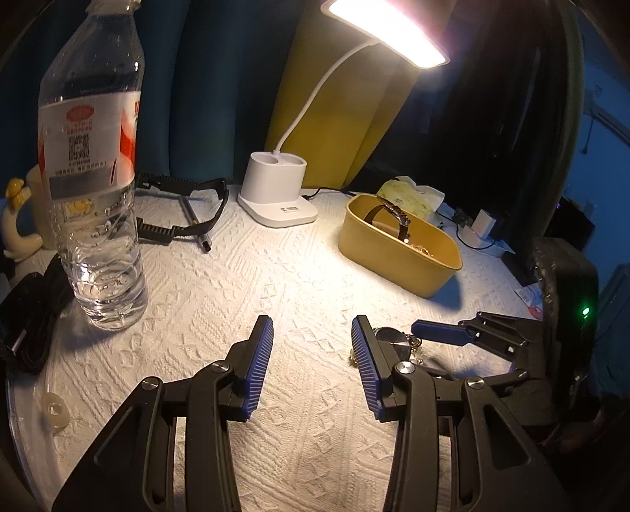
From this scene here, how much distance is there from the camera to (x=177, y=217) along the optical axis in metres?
0.258

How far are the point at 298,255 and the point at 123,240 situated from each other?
0.613 feet

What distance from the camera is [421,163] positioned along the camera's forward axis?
0.889 meters

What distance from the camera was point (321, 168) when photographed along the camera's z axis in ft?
1.382

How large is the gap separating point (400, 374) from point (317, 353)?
4.44 inches

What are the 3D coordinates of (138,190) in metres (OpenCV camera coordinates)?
(-0.252, -0.098, 0.278)

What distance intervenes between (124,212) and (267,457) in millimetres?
160

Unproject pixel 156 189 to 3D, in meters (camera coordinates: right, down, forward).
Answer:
(-0.228, -0.100, 0.294)

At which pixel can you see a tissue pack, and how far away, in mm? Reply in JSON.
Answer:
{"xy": [414, 197], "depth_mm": 417}

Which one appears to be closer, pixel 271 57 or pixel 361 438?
pixel 361 438

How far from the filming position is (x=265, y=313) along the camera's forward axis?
19.4 cm

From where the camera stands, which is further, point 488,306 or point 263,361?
point 488,306

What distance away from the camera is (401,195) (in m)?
0.425

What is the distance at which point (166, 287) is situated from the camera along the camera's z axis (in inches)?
7.00

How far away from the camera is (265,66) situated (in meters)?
0.273

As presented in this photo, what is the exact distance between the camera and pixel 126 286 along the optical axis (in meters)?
0.126

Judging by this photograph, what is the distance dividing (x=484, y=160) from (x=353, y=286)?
103.1 centimetres

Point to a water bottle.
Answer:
(95, 197)

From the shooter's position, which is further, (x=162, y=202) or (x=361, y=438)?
(x=162, y=202)
